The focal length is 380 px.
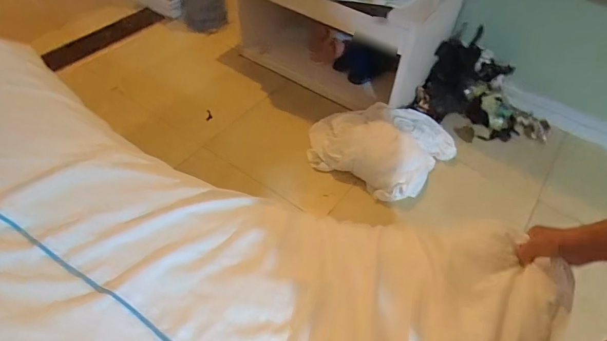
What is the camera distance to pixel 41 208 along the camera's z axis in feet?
2.240

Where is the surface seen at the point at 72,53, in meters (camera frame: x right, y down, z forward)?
(-1.438, -0.726, 2.354)

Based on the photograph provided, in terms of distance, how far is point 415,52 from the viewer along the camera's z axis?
5.474ft

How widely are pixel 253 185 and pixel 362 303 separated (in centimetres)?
98.2

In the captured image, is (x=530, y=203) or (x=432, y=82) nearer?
(x=530, y=203)

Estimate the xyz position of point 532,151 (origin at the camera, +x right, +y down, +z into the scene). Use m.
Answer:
(0.996, -0.082, 1.649)

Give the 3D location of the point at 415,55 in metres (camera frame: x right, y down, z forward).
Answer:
(0.499, -0.511, 1.686)

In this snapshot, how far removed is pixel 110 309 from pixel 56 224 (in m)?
0.203

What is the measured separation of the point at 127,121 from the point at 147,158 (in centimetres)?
102.5

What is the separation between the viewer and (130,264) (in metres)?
0.627

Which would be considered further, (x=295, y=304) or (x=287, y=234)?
(x=287, y=234)

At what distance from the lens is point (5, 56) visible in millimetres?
973

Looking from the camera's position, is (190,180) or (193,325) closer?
(193,325)

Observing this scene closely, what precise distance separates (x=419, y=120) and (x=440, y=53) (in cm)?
39.1

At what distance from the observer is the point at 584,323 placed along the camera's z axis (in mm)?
735

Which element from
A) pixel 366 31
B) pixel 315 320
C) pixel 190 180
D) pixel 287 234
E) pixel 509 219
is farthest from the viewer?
pixel 366 31

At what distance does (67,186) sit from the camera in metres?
0.709

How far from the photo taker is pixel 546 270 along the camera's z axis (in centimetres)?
54.9

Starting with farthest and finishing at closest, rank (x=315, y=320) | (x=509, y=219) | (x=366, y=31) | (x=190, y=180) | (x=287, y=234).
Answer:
(x=366, y=31) > (x=509, y=219) > (x=190, y=180) > (x=287, y=234) > (x=315, y=320)

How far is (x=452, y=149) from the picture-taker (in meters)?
1.591

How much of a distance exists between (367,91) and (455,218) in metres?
0.784

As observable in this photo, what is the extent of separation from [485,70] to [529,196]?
0.584m

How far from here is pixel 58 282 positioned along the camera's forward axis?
605mm
